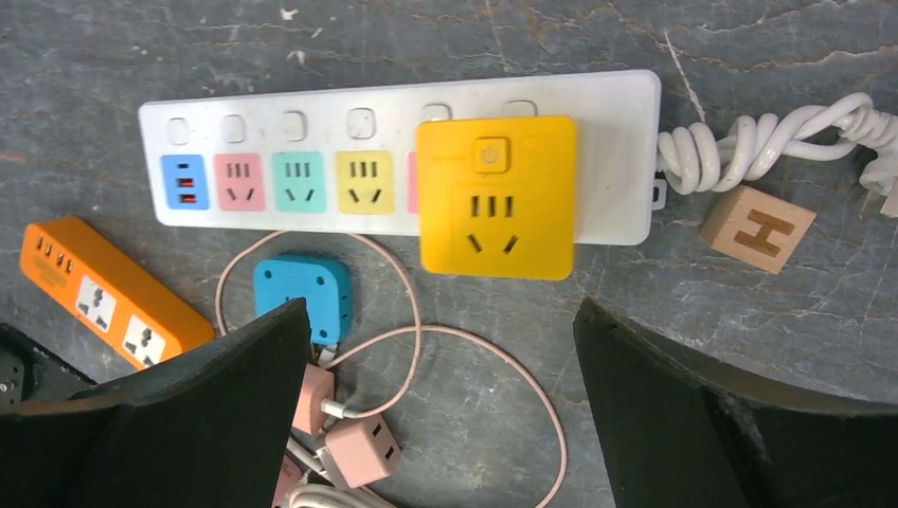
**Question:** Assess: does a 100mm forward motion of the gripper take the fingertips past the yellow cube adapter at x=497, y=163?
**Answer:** Yes

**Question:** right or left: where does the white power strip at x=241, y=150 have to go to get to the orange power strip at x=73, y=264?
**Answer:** Left

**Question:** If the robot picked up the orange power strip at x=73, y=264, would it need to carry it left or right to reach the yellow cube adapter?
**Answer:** Right

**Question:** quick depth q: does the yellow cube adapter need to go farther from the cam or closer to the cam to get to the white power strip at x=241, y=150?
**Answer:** Farther

